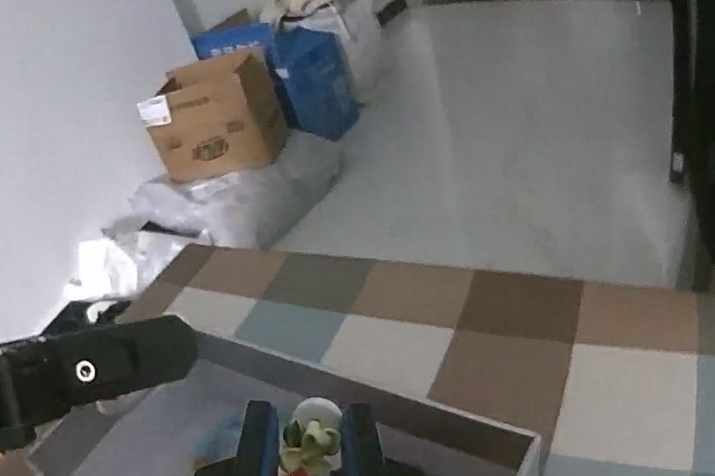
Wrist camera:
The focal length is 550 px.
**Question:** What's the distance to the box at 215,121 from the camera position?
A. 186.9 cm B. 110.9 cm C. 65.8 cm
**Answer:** B

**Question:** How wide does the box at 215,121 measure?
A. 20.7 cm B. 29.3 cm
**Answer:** B

